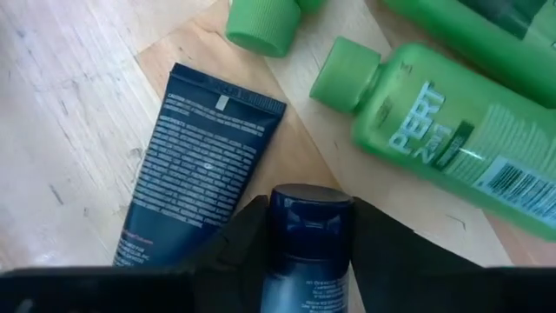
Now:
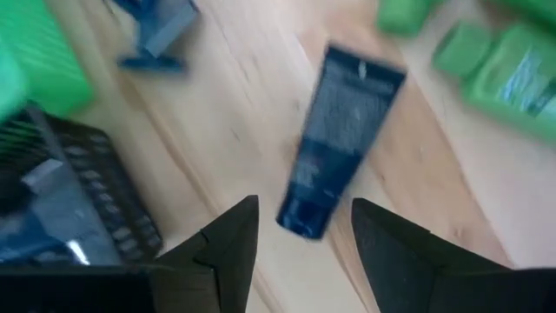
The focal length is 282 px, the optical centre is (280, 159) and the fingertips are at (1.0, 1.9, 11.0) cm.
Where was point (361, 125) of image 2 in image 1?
[216, 181]
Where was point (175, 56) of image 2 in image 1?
out of view
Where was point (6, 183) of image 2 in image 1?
out of view
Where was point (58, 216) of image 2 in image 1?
out of view
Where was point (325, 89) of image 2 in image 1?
[163, 130]
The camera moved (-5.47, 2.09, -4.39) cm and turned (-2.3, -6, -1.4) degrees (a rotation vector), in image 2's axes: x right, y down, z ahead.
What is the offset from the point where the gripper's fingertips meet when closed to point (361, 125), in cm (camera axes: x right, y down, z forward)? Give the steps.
Same point in image 1: (216, 181)
Lens distortion: small
Corrected for the turn = (216, 181) rotated by (2.3, 6, 1.4) degrees = (246, 168)
Disparity in x = 246 - 361 = -115 px
Pixels from centre = 246 - 280 = -34 px
Depth = (focal length * move right - pixels from centre * move ahead) / disparity = (282 * (-5.47) - (-34) * (-4.39)) / (-115) = (-1542.54 - 149.26) / (-115) = -1691.8 / (-115) = 14.7 cm
Right of the camera = (x - centre x) * depth / focal length = (361 - 280) * 14.7 / 282 = 4.2 cm
Down from the camera = (y - centre y) * depth / focal length = (125 - 159) * 14.7 / 282 = -1.8 cm
Offset = (right, down, depth) - fingertips = (4.2, -1.8, 14.7) - (1.0, 1.9, 11.0) = (3.2, -3.7, 3.7) cm
Between the fingers? no
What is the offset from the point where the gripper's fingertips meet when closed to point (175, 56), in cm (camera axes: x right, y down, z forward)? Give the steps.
Same point in image 1: out of view, so can't triangulate
Depth: about 16.6 cm
Right of the camera = (x - centre x) * depth / focal length = (175 - 280) * 16.6 / 282 = -6.2 cm
Down from the camera = (y - centre y) * depth / focal length = (56 - 159) * 16.6 / 282 = -6.1 cm
Offset = (right, down, depth) - fingertips = (-6.2, -6.1, 16.6) - (1.0, 1.9, 11.0) = (-7.2, -8.0, 5.6) cm
Between the fingers? no
